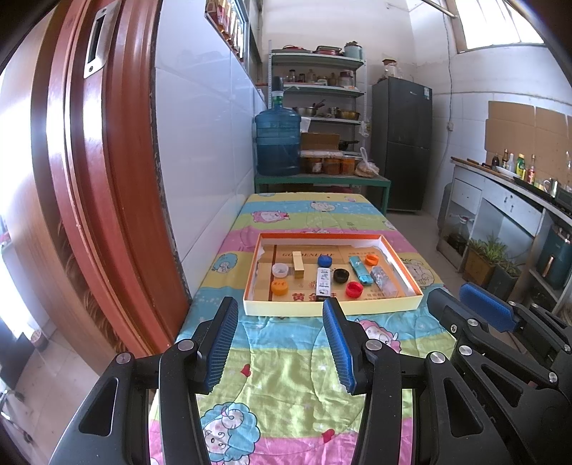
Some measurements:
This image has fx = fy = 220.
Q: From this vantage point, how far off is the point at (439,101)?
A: The camera is separated from the point at (439,101) by 61.3 in.
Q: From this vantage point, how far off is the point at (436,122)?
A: The camera is separated from the point at (436,122) by 67.7 in.
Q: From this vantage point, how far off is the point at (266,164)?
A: The camera is separated from the point at (266,164) by 47.6 in.
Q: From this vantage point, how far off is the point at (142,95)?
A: The camera is separated from the point at (142,95) by 6.9 in.
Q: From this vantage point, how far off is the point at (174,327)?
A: The camera is separated from the point at (174,327) by 11.6 in.
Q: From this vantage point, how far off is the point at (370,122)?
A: The camera is separated from the point at (370,122) by 77.7 in.
